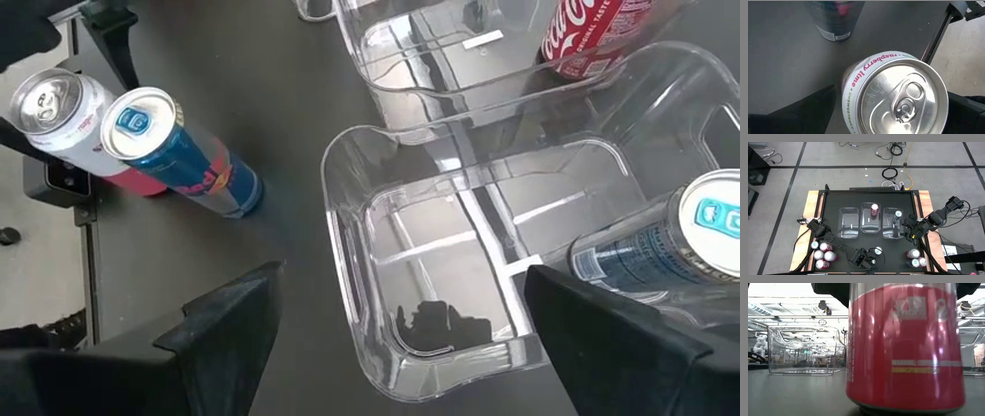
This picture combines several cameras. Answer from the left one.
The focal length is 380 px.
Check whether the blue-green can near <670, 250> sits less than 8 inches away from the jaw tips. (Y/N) Y.
